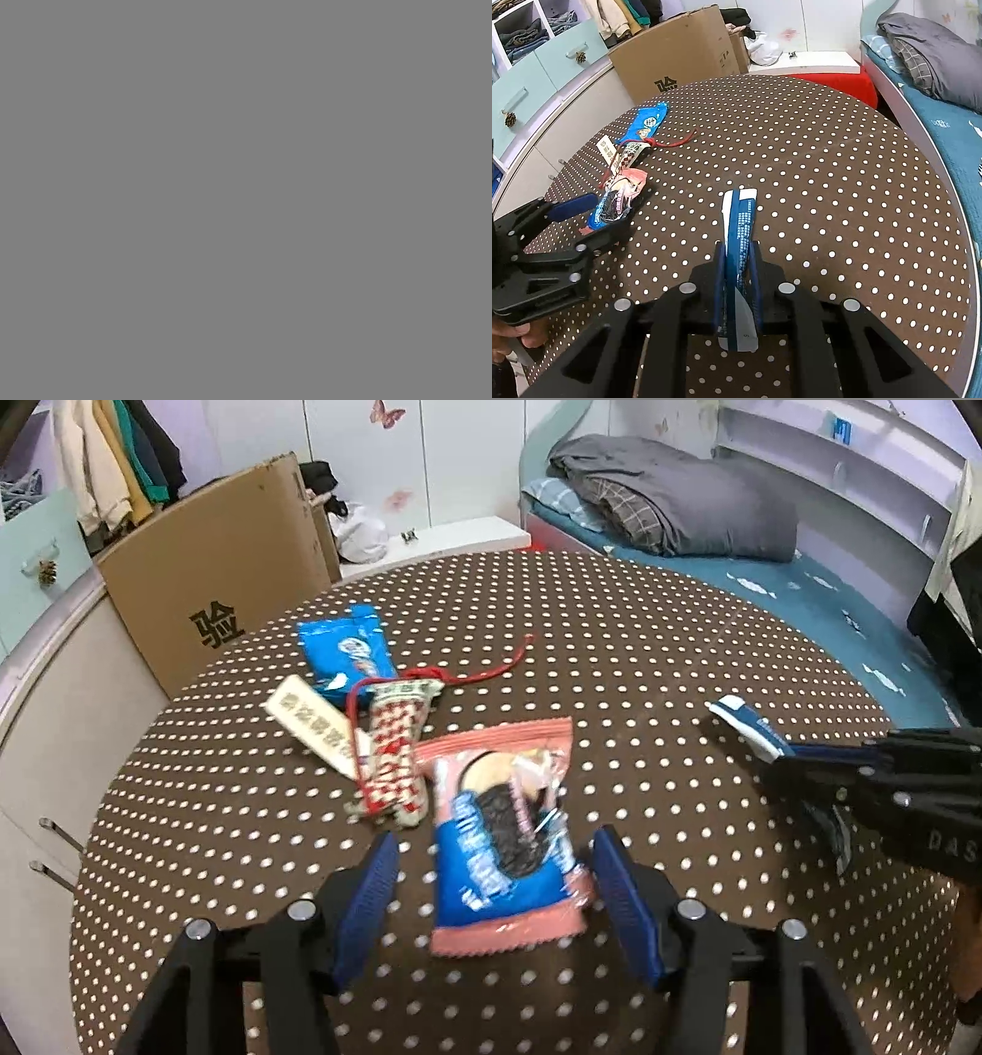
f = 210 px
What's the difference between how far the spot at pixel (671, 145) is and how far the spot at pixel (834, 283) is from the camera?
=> Roughly 116 millimetres farther from the camera.
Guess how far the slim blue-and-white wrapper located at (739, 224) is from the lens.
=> Maybe 127 millimetres.
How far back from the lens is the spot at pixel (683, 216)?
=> Maybe 163 millimetres.
